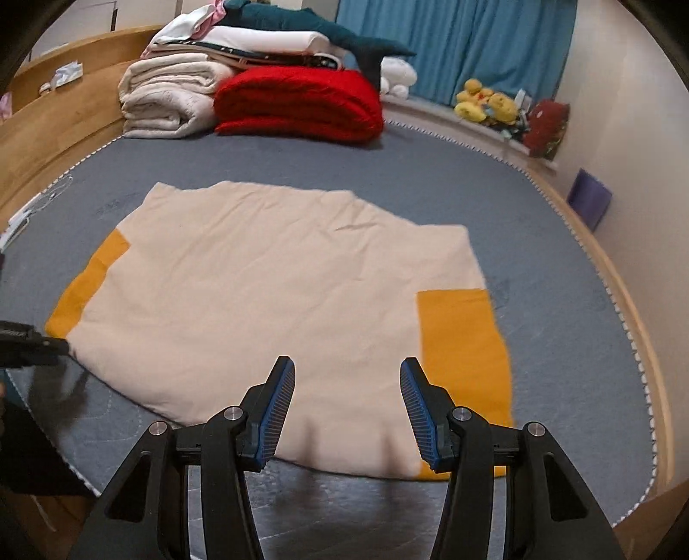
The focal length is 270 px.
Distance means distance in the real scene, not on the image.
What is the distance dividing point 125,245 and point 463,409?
0.48 m

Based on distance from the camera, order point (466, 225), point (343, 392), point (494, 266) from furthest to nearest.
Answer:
point (466, 225)
point (494, 266)
point (343, 392)

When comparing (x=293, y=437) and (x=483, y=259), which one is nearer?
(x=293, y=437)

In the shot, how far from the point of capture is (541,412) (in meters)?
0.27

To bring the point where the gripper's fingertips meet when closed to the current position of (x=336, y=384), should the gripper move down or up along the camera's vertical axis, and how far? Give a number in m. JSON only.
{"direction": "down", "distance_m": 0.056}

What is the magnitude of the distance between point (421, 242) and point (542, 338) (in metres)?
0.28

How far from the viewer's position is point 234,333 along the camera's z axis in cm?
27.5

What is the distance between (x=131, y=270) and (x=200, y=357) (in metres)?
0.20

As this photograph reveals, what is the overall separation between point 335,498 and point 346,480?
0.02 meters

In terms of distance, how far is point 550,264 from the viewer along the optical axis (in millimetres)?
524

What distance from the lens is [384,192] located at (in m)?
0.58

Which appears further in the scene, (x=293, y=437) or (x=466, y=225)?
(x=466, y=225)

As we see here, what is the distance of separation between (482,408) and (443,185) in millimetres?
620

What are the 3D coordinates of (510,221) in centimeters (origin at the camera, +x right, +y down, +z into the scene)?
(46.0, -19.7, 62.3)

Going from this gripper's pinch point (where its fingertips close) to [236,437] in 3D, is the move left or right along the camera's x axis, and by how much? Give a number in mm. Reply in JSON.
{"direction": "left", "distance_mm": 35}

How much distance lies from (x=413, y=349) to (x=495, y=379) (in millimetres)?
115

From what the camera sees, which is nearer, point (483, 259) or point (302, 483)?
point (302, 483)

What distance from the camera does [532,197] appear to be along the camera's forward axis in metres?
0.84

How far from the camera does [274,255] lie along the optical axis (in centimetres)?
37.3

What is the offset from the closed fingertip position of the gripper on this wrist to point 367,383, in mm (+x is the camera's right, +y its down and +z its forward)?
(21, 58, 132)

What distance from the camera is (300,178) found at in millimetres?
577

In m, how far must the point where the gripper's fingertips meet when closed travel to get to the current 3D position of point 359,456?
0.14

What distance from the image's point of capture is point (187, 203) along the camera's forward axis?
16.27 inches

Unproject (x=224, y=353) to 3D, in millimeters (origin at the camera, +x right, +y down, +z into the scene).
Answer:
(-125, 64, 249)

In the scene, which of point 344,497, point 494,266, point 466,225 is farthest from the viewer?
point 466,225

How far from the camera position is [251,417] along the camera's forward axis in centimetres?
7.7

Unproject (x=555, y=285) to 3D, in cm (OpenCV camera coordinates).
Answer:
(47.7, -1.4, 46.7)
